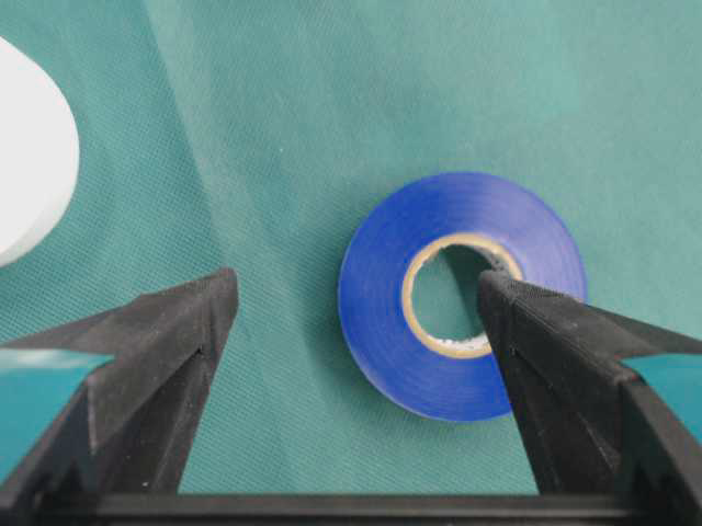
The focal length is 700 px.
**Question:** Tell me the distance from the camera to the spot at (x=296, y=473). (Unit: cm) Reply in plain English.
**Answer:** The photo places the spot at (x=296, y=473) at a depth of 22.4 centimeters.

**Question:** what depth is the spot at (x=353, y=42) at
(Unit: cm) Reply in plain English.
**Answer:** The camera sees the spot at (x=353, y=42) at a depth of 22.8 centimeters.

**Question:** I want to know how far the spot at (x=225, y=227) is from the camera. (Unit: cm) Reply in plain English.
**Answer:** The distance between the lens and the spot at (x=225, y=227) is 22.4 centimeters.

